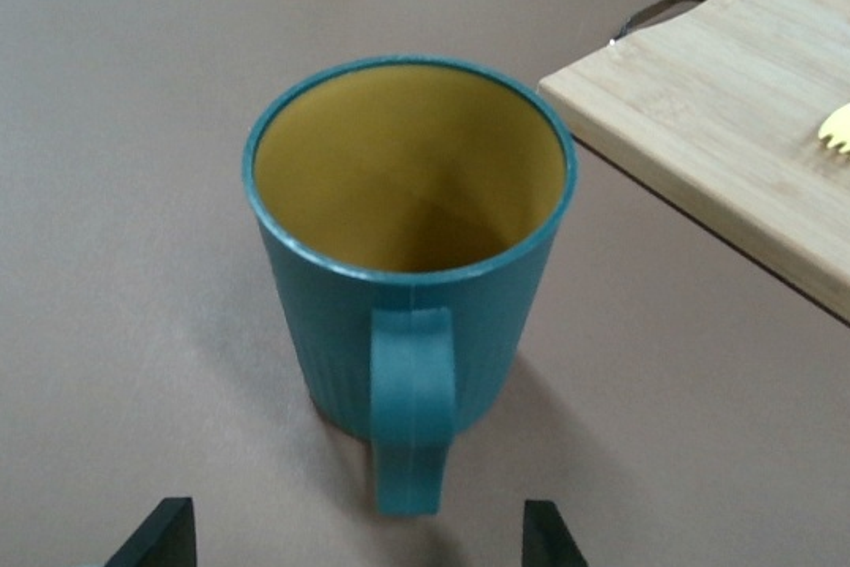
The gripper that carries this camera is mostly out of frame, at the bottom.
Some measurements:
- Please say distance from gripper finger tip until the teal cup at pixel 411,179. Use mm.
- Close to 118 millimetres.
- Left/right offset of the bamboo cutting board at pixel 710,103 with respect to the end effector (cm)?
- It comes to 16.2 centimetres to the right.
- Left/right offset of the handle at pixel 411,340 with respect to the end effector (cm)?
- Just about 1.4 centimetres to the right.
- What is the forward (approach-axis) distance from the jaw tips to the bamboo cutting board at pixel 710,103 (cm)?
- Close to 14.5 centimetres.
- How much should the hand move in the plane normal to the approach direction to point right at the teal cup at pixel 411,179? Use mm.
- Move the gripper 15 millimetres to the right and 102 millimetres up.
